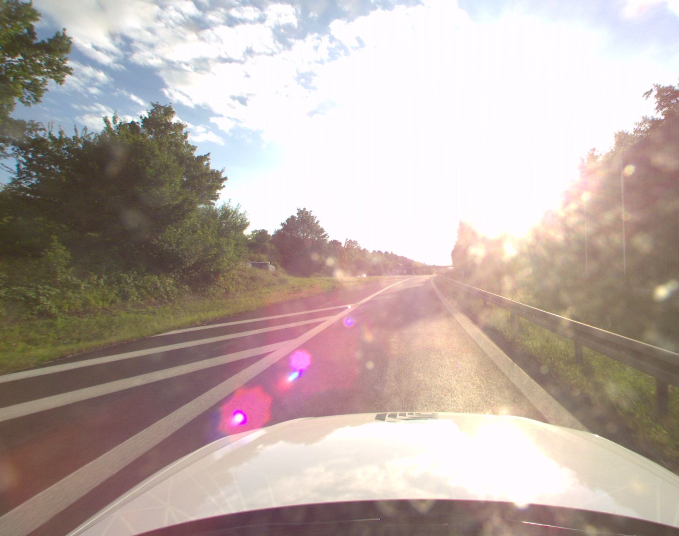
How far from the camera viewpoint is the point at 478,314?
11.5 meters

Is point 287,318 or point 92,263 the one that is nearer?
point 287,318

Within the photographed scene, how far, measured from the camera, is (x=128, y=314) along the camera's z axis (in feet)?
43.9

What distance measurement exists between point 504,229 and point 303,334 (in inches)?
2186

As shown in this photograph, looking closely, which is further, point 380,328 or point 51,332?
point 51,332

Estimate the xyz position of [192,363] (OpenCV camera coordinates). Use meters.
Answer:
(-2.29, 1.52, 6.70)

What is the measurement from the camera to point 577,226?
51.7 feet

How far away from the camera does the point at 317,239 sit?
4261 centimetres

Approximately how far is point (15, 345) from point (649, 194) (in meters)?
15.4

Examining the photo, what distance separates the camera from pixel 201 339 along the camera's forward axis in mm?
8940

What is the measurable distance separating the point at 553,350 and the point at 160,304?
14.0 m

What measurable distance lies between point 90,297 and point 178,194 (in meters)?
5.72

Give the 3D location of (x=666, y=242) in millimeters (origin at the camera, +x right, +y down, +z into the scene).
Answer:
(8056, -633, 8283)

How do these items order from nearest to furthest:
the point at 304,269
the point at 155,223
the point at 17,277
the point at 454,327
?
the point at 454,327
the point at 17,277
the point at 155,223
the point at 304,269

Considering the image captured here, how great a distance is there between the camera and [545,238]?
74.0 ft

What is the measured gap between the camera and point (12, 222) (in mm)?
13517

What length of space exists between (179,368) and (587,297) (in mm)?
11361

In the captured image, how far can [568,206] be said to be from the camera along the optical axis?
1725 cm

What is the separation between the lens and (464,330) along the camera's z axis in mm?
8949

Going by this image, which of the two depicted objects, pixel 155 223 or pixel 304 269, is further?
pixel 304 269

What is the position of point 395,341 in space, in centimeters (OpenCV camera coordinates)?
(122, 150, 786)

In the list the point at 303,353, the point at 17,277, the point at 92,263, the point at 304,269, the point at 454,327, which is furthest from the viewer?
the point at 304,269

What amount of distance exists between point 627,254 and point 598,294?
1506 mm
